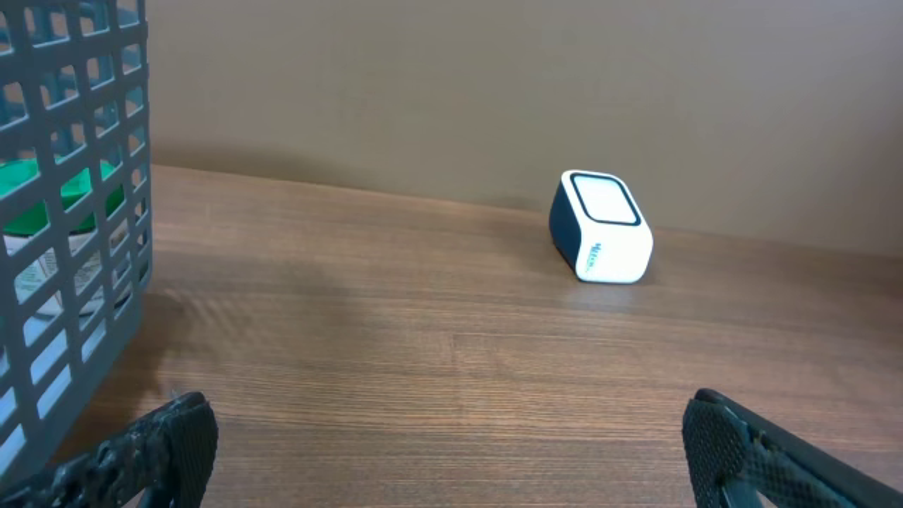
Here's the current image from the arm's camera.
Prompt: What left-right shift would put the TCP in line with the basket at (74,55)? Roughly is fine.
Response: Estimate: 17 cm left.

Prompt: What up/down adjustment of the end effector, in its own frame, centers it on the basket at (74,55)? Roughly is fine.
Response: It's 6 cm up.

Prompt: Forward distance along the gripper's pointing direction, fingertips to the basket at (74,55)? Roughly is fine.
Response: About 15 cm along the axis.

